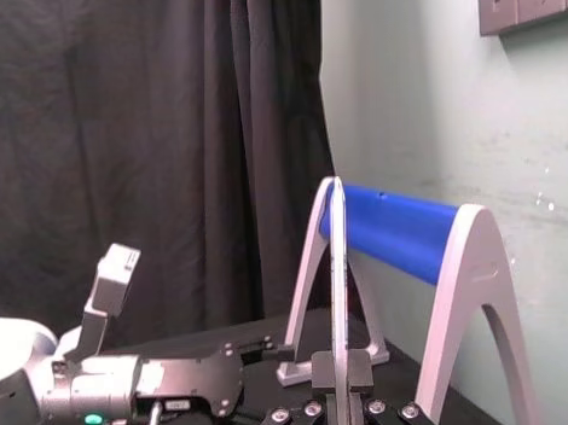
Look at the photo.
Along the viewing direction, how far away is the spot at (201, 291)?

1.23 meters

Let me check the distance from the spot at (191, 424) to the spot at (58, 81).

1.02 meters

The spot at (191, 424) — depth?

0.58 meters

